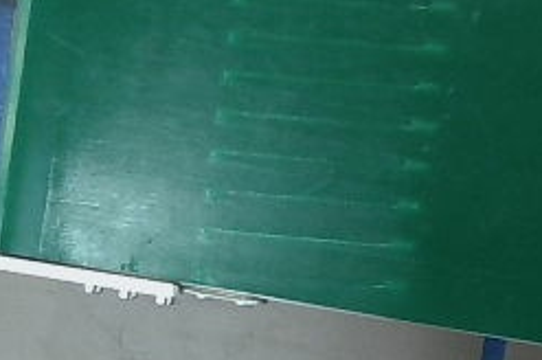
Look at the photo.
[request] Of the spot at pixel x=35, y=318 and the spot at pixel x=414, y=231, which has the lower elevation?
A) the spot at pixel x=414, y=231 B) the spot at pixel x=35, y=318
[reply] B)
